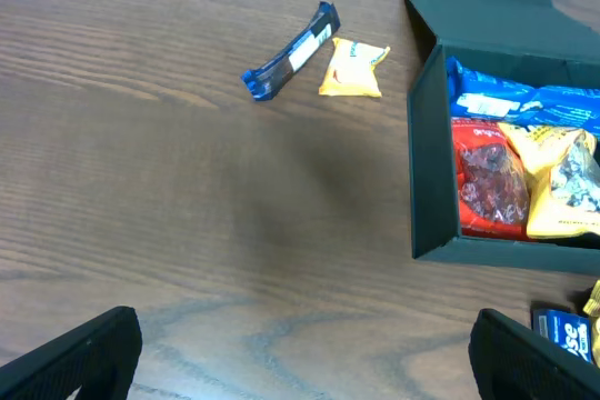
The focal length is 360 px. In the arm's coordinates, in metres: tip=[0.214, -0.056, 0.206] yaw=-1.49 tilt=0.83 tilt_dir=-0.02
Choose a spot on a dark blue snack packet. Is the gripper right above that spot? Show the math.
Dark blue snack packet: pixel (263, 79)
Going straight down, the gripper lands at: (273, 335)
Offset right in the image ~ -0.019 m
Offset up in the image ~ 0.235 m
Image right, in the arm's axes = (cos(yaw), sin(yaw)) = (cos(-1.49), sin(-1.49)) = (0.081, -0.997)
Image up, in the arm's axes = (-sin(yaw), cos(yaw)) = (0.997, 0.081)
Move = offset right * image right + offset up * image up = -0.019 * (0.081, -0.997) + 0.235 * (0.997, 0.081) = (0.233, 0.038) m
Goal = tip + move = (0.214, -0.056) + (0.233, 0.038) = (0.447, -0.018) m
Length of the move = sqrt(0.233**2 + 0.038**2) = 0.236 m
Lined up (within 0.02 m)? 0.236 >= 0.02, so no
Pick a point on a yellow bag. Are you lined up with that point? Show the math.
Yellow bag: pixel (350, 81)
Going straight down, the gripper lands at: (273, 335)
Offset right in the image ~ 0.068 m
Offset up in the image ~ 0.241 m
Image right, in the arm's axes = (cos(yaw), sin(yaw)) = (cos(-1.49), sin(-1.49)) = (0.081, -0.997)
Image up, in the arm's axes = (-sin(yaw), cos(yaw)) = (0.997, 0.081)
Move = offset right * image right + offset up * image up = 0.068 * (0.081, -0.997) + 0.241 * (0.997, 0.081) = (0.246, -0.048) m
Goal = tip + move = (0.214, -0.056) + (0.246, -0.048) = (0.460, -0.104) m
Length of the move = sqrt(0.246**2 + (-0.048)**2) = 0.251 m
Lined up (within 0.02 m)? 0.251 >= 0.02, so no
